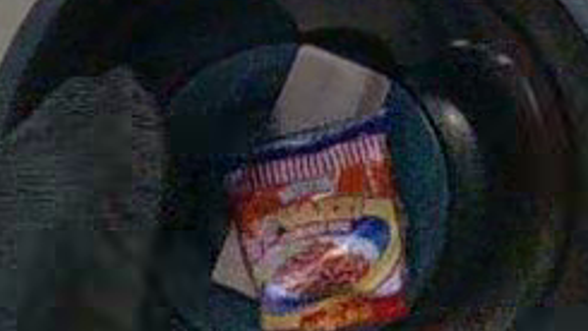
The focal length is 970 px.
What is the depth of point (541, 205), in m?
0.473
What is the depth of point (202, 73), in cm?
61.7
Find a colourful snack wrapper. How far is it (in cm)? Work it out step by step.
Position in the image: (315, 205)
Endpoints: (303, 136), (336, 330)
Apparent span = √((336 - 303)² + (330 - 136)²) = 197 px
True span ≈ 12.1 cm
Depth = focal length × true span / apparent span = 970 × 12.1 / 197 = 59.6 cm
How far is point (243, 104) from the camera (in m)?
0.628
